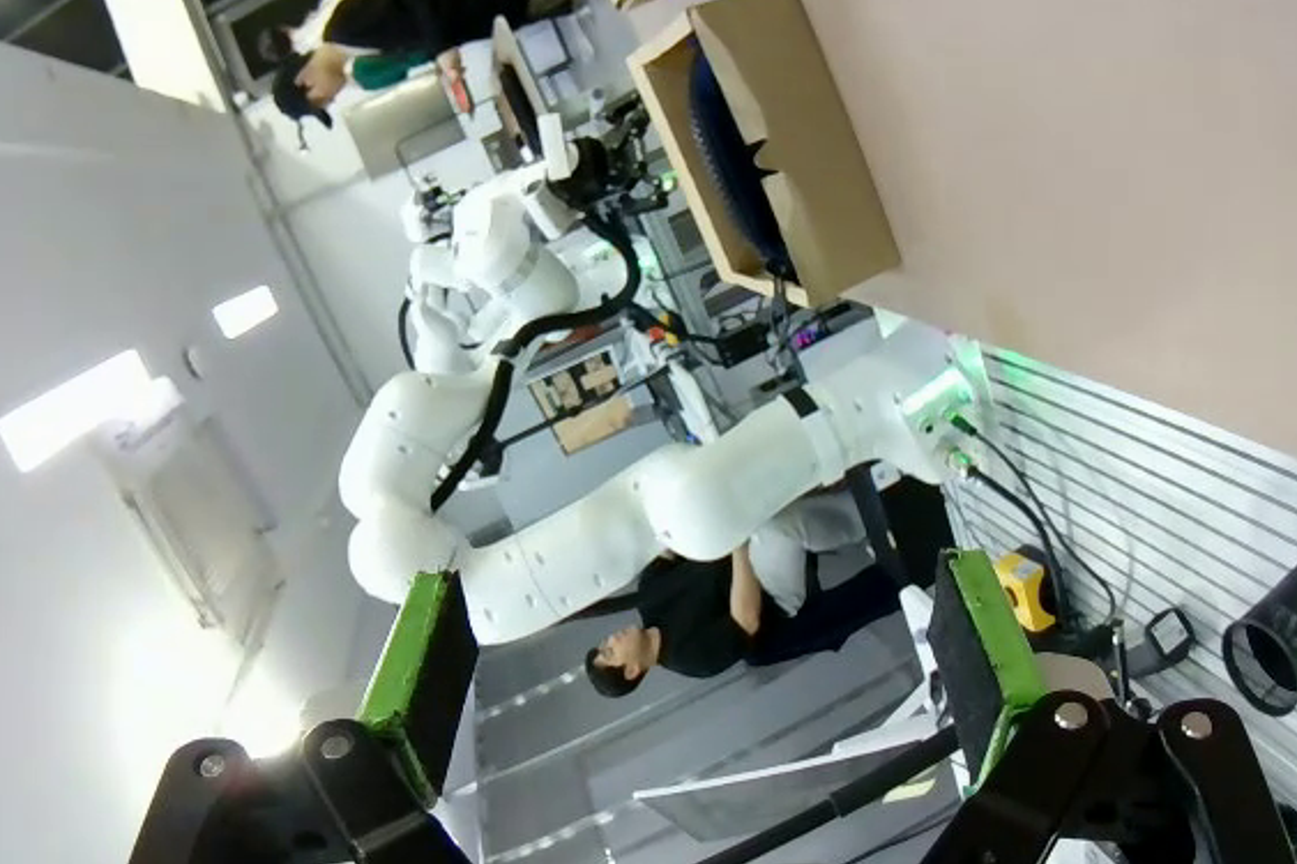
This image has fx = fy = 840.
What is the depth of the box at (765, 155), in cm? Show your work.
Physical size ≈ 23.7 cm
Edge pixels: (702, 6), (828, 300)
Size in pixels = √((828 - 702)² + (300 - 6)²) = 320 px
Depth = focal length × physical size / size in pixels = 840 × 23.7 / 320 = 62.2 cm
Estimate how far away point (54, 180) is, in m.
2.83
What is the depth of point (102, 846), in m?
1.54
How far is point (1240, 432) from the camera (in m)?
0.34
